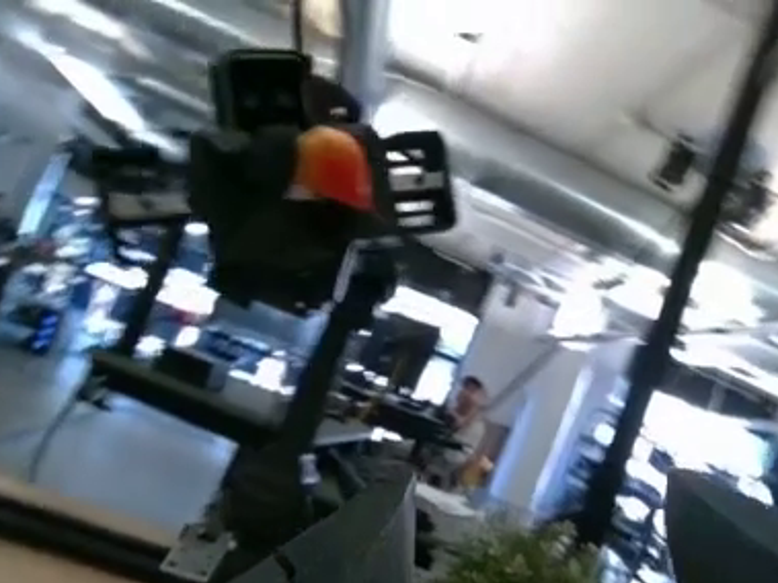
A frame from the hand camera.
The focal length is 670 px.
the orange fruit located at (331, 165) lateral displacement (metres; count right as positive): -0.07
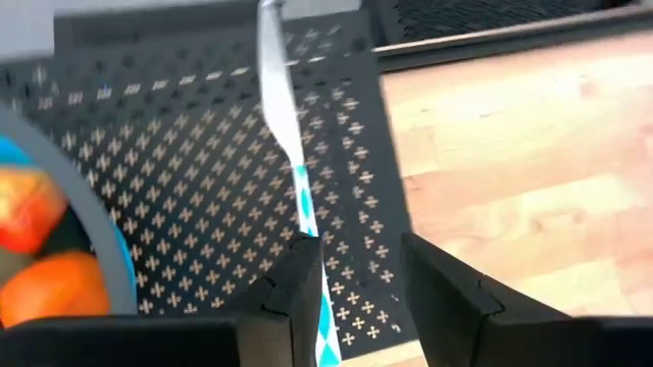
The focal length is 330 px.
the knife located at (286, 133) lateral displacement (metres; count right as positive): -0.04
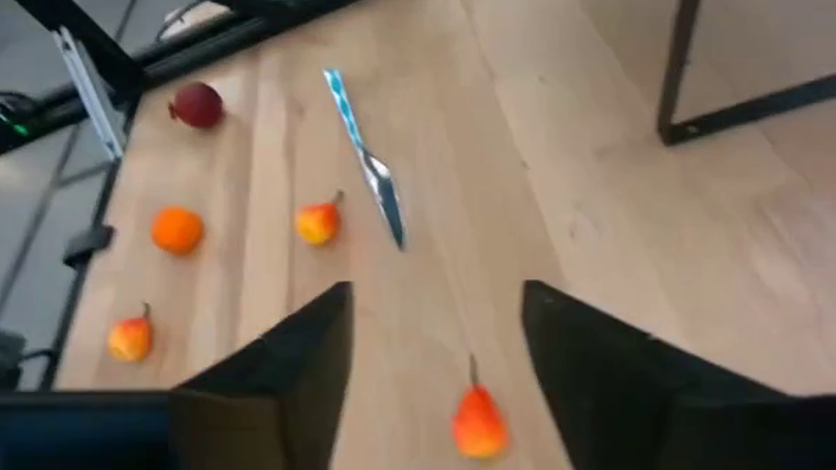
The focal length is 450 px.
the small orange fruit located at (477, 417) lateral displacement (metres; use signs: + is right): +0.03
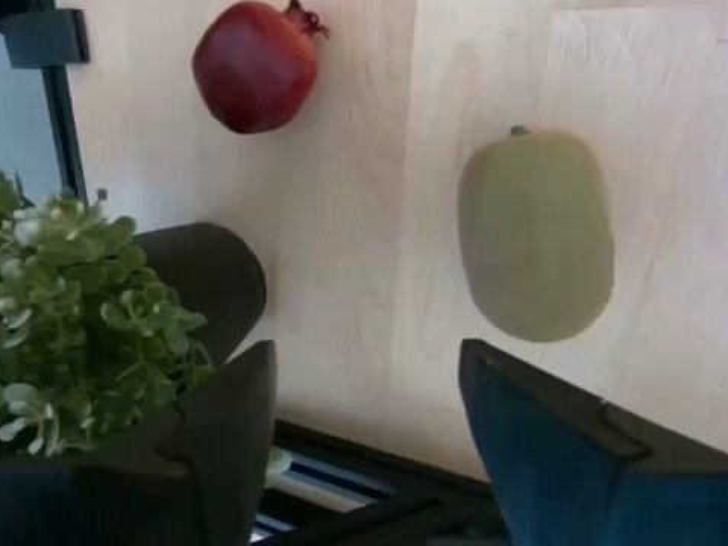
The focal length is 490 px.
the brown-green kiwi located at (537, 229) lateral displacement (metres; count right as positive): +0.06
